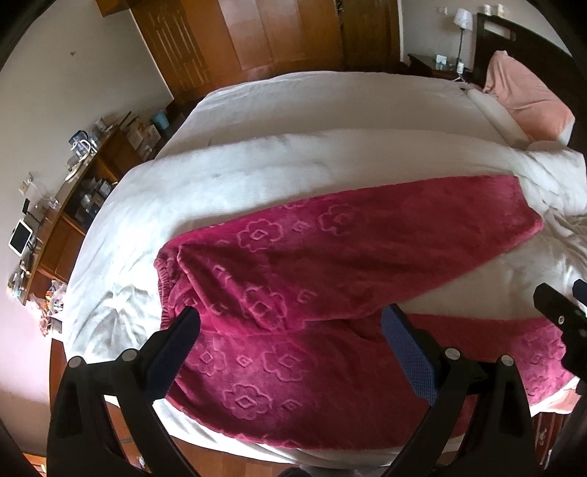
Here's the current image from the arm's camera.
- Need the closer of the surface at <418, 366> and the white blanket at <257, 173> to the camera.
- It's the surface at <418, 366>.
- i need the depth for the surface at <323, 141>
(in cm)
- 51.0 cm or so.
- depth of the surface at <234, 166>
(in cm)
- Estimated at 53.3 cm.
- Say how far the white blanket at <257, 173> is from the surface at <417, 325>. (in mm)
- I get 455 mm.
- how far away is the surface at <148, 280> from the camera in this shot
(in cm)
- Close to 48.7 cm.
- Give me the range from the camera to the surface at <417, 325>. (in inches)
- Roughly 12.0 in.
